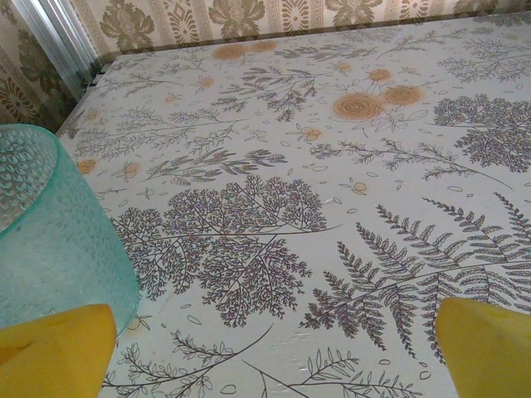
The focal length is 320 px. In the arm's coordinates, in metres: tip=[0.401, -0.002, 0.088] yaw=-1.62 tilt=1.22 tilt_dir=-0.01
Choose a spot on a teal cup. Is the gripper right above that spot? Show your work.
Teal cup: at (50, 241)
Going straight down, the gripper lands at: (292, 384)
Offset right in the image ≈ -0.079 m
Offset up in the image ≈ 0.029 m
Image right, in the arm's axes = (cos(yaw), sin(yaw)) = (cos(-1.62), sin(-1.62)) = (-0.049, -0.999)
Image up, in the arm's axes = (-sin(yaw), cos(yaw)) = (0.999, -0.049)
Move = offset right * image right + offset up * image up = -0.079 * (-0.049, -0.999) + 0.029 * (0.999, -0.049) = (0.033, 0.077) m
Goal = tip + move = (0.401, -0.002) + (0.033, 0.077) = (0.434, 0.075) m
Distance to move = sqrt(0.033^2 + 0.077^2) = 0.084 m
Lined up (within 0.02 m)? 0.084 >= 0.02, so no
